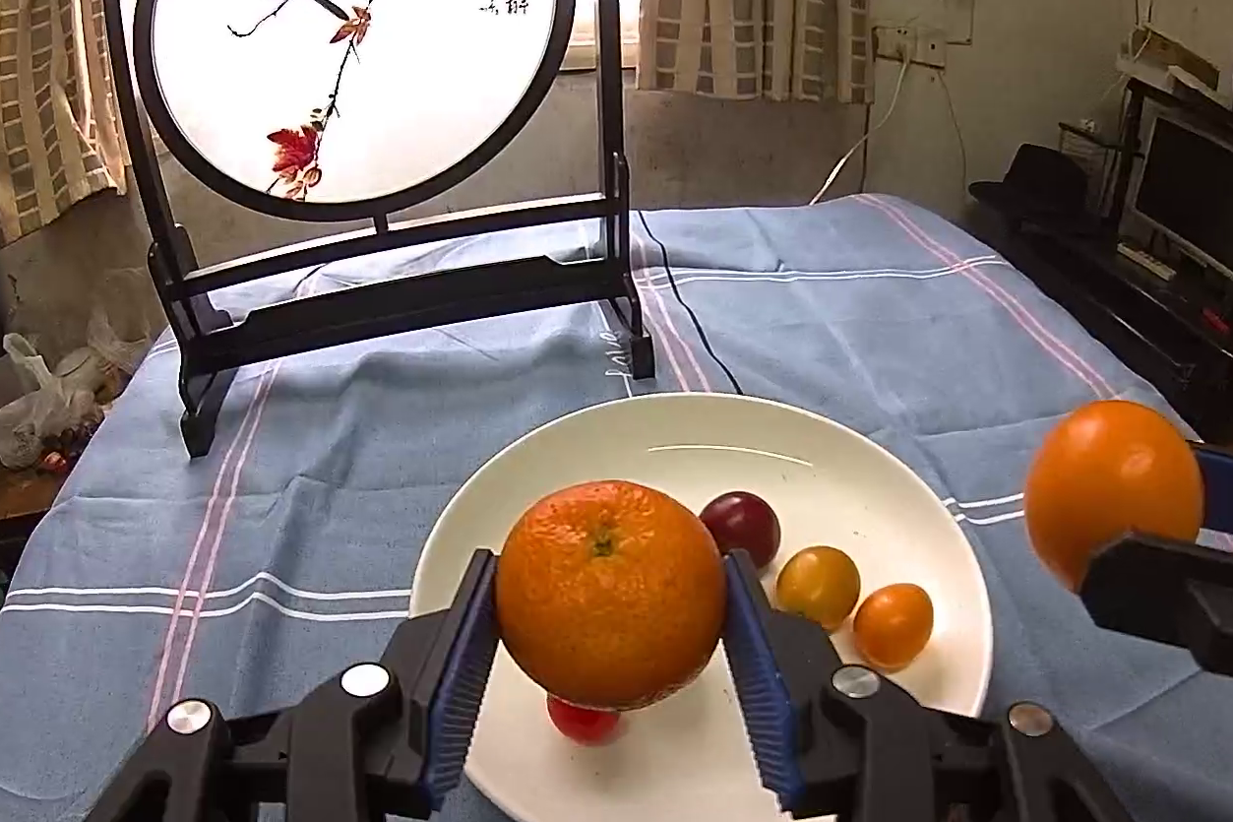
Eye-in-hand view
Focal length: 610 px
The physical width of the large round orange mandarin located at (608, 571) comes out to 4cm.
